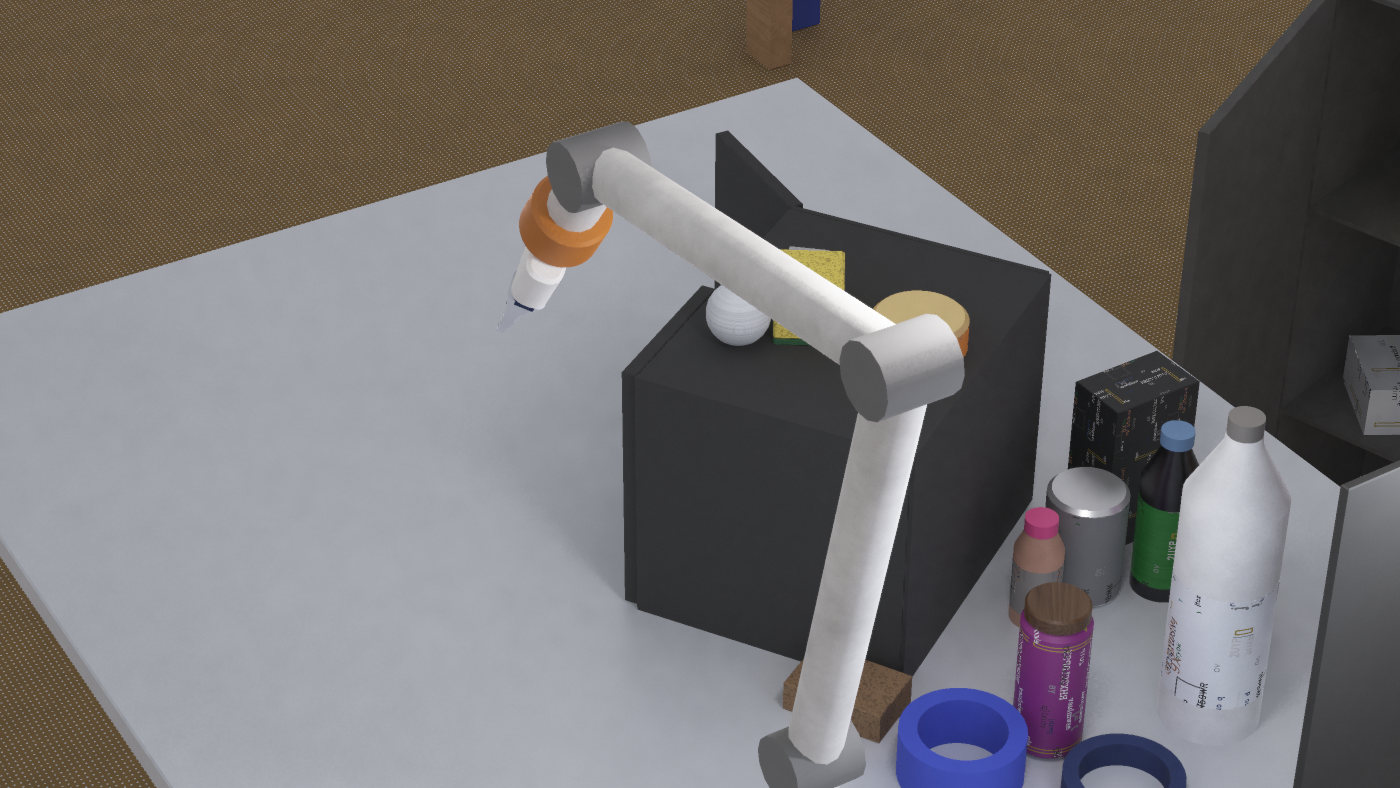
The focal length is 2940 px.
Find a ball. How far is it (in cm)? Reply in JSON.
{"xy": [734, 318], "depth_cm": 250.7}
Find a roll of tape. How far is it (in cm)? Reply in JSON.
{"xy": [963, 726], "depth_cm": 248.9}
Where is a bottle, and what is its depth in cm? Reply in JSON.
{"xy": [1035, 558], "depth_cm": 257.9}
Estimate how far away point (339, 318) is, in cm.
303.9
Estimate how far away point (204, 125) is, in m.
5.228
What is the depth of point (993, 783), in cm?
240.9
